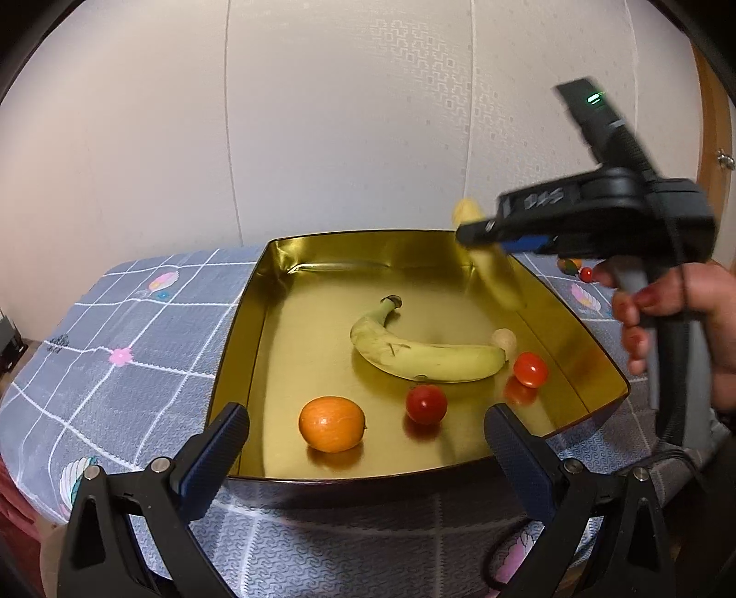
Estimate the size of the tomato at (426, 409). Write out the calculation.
Actual size: about 2.7 cm
Opposite edges: (426, 384), (426, 425)
Size in pixels = 425 - 384 = 41 px
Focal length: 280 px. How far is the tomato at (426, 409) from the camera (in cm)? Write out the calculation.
Depth = focal length * actual size / size in pixels = 280 * 2.7 / 41 = 18.4 cm
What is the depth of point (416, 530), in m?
0.126
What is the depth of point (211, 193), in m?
0.420
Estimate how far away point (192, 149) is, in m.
0.364
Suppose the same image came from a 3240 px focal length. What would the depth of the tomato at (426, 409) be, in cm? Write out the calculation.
Depth = focal length * actual size / size in pixels = 3240 * 2.7 / 41 = 213.4 cm
